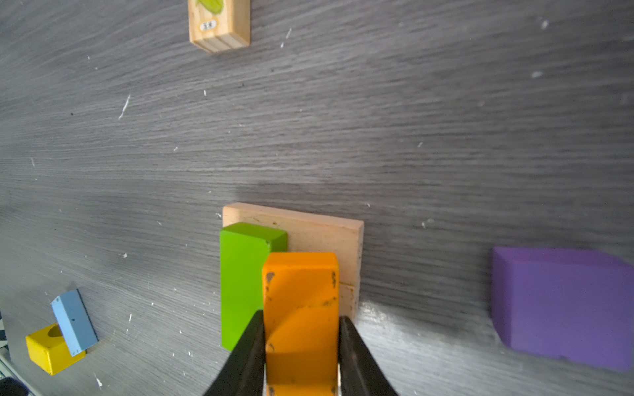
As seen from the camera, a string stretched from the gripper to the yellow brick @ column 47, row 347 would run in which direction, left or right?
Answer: left
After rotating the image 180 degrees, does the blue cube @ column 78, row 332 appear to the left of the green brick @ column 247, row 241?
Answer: no
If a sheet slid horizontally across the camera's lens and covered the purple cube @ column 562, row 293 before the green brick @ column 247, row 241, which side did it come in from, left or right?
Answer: right
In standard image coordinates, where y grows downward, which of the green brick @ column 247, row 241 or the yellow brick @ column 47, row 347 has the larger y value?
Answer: the yellow brick
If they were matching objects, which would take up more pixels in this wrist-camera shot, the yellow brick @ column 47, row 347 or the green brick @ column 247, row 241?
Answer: the green brick
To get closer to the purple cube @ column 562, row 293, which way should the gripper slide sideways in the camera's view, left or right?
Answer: right
